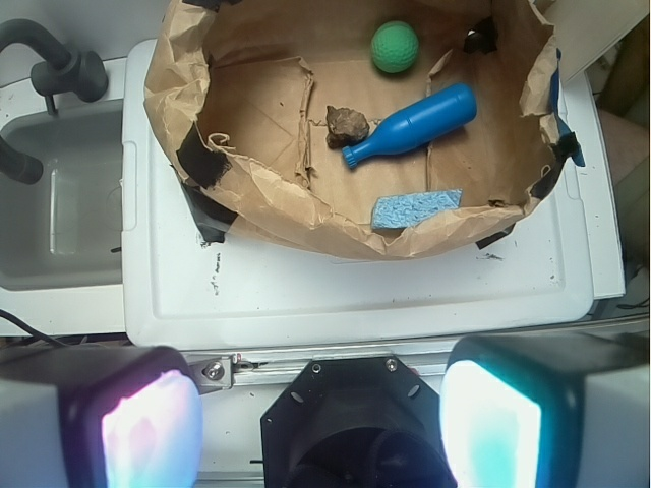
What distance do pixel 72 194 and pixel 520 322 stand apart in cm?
49.0

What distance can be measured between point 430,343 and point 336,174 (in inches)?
6.45

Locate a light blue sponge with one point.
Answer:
(416, 208)

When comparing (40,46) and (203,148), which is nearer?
(203,148)

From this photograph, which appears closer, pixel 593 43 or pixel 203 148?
pixel 203 148

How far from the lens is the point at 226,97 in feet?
0.991

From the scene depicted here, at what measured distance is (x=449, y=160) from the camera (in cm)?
28.4

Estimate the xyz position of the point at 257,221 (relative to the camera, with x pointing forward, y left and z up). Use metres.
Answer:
(0.188, 0.029, 0.016)

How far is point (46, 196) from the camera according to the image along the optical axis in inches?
15.01

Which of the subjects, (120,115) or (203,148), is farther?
(120,115)

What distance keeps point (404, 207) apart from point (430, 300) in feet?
0.275

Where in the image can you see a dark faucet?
(56, 66)

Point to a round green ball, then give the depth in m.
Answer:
(394, 48), 0.266 m

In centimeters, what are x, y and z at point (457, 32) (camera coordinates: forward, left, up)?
(28.1, -13.0, 19.1)

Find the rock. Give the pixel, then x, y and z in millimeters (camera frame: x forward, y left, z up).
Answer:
[346,124], at (265, -29, 99)

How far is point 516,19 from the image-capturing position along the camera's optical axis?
0.687 ft

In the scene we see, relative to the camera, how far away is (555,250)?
284 mm

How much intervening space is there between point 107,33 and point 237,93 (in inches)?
5.74

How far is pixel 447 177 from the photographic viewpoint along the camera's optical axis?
282 millimetres

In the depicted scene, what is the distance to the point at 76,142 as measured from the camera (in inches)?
14.29

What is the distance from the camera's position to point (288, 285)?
0.288 meters

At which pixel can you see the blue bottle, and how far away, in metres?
(412,124), 0.262 metres

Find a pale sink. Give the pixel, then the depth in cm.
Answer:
[56,218], 38.2 cm
